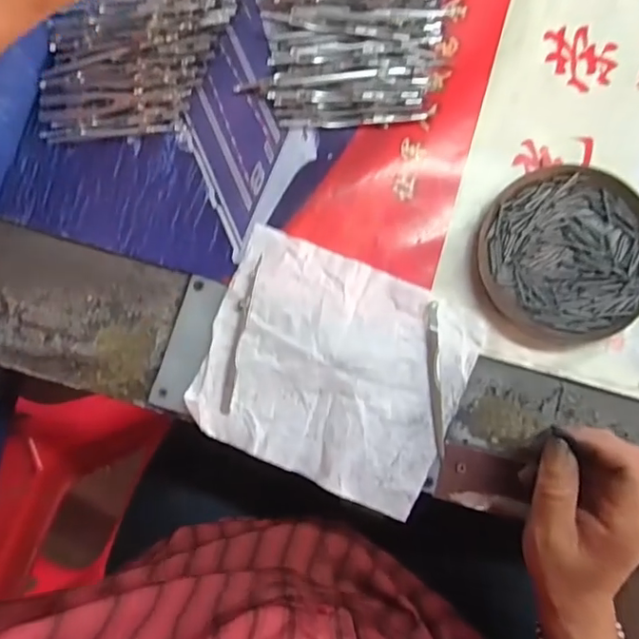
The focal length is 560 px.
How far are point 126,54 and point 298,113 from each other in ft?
0.424

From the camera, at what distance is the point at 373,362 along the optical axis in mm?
377

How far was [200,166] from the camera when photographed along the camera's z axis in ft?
1.327

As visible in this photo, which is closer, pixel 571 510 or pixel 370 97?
pixel 571 510

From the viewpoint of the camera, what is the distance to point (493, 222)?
15.07 inches

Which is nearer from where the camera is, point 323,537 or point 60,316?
point 60,316

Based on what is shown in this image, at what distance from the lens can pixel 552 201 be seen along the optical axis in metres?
0.385

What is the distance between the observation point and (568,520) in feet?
1.038

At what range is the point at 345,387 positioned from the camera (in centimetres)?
37.5

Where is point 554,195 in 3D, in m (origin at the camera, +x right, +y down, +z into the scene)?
(0.160, -0.086, 0.386)

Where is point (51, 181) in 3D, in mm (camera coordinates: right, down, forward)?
(-201, -104, 407)

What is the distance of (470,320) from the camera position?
389 mm

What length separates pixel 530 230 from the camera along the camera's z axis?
384 mm

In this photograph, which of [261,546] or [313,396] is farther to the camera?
[261,546]

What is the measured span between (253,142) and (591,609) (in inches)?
14.60

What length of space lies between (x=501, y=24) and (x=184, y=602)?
43.7cm

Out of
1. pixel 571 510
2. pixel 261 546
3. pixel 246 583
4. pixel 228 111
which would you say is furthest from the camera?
pixel 261 546

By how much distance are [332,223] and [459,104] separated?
126 mm

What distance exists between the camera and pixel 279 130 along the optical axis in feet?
1.329

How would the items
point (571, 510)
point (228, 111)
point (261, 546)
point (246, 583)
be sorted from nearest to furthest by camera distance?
point (571, 510) < point (246, 583) < point (228, 111) < point (261, 546)

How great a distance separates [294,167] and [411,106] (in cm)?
9.3

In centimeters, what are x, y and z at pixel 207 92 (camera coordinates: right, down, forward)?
(-8.4, -16.9, 40.7)

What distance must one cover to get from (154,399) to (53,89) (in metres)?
0.241
